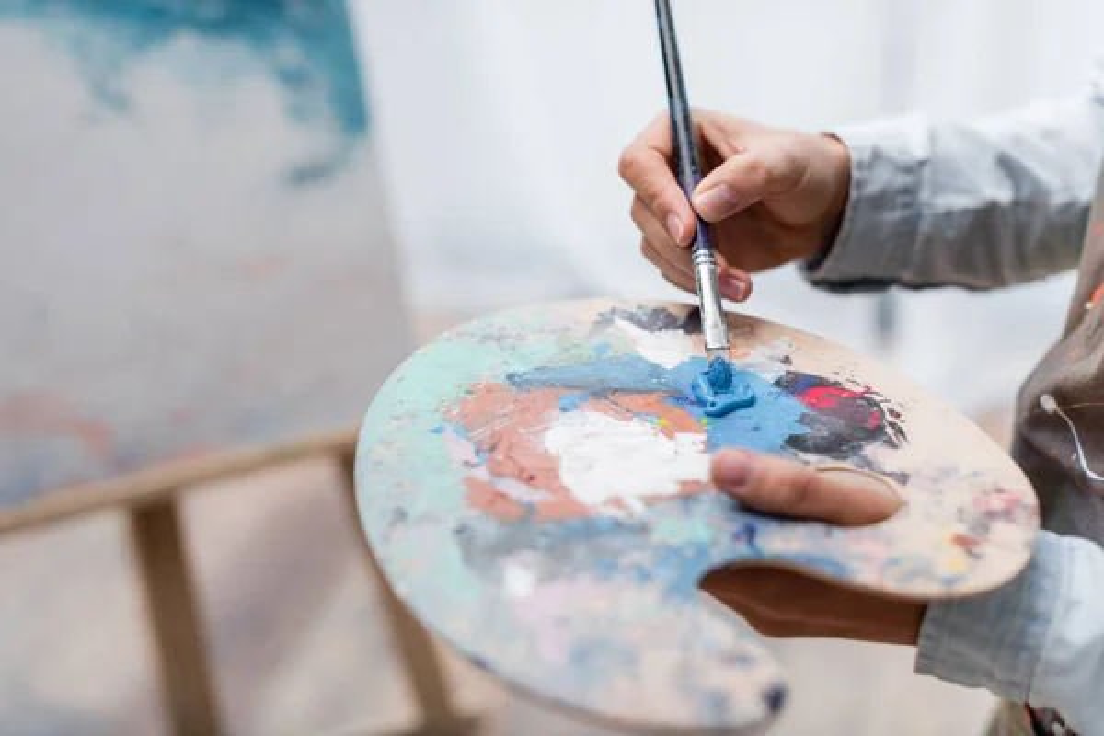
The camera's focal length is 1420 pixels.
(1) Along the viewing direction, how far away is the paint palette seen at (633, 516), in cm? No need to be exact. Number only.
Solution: 70
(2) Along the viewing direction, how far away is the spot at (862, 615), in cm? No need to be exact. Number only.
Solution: 77
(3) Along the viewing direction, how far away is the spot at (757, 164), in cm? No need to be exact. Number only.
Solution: 86
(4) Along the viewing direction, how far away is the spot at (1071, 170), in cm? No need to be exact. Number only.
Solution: 97
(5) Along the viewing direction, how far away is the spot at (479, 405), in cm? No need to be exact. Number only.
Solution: 78
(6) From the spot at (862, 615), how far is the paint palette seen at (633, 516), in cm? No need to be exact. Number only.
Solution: 16
